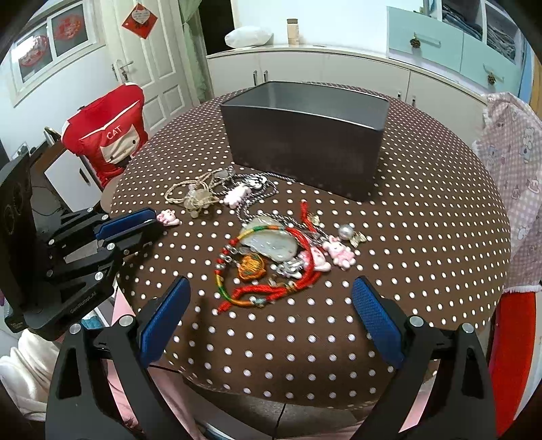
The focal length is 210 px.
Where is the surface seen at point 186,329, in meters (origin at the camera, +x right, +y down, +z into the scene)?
(-0.053, 0.069, 0.113)

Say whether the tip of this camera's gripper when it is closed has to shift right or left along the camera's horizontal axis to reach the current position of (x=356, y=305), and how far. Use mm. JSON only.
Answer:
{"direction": "right", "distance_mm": 48}

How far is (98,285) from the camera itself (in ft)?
0.310

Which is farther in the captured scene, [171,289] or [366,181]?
[366,181]

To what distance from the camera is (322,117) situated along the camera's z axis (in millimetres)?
129

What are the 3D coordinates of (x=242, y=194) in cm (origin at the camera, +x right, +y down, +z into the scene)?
(-2.3, -2.2, 17.3)

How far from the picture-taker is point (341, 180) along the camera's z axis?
0.159m

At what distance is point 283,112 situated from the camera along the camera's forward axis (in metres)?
0.141

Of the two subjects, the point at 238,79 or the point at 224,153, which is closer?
the point at 224,153

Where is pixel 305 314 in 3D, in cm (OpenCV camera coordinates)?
(2.1, 5.6, 11.5)

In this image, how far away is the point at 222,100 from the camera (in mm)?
381

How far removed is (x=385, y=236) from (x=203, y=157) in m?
0.207

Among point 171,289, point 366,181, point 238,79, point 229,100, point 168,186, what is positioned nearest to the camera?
point 171,289

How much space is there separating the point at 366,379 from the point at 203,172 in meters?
0.228

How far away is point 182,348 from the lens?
104mm

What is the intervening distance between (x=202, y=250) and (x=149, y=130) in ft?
6.379

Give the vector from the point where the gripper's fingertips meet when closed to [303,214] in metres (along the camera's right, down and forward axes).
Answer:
(0.023, -0.042, 0.026)

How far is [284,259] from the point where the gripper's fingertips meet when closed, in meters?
0.015

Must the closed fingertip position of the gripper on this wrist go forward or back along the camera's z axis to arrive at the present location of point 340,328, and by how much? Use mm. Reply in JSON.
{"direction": "back", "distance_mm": 23}

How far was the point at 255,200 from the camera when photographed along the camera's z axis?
174 millimetres

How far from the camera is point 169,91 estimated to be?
1.600 m

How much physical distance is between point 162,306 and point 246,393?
68 mm

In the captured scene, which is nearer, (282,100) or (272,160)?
(282,100)

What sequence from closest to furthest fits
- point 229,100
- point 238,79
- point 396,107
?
1. point 229,100
2. point 396,107
3. point 238,79

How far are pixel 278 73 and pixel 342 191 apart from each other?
1.037m

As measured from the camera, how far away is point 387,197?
16.6 cm

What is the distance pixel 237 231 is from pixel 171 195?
3.47 inches
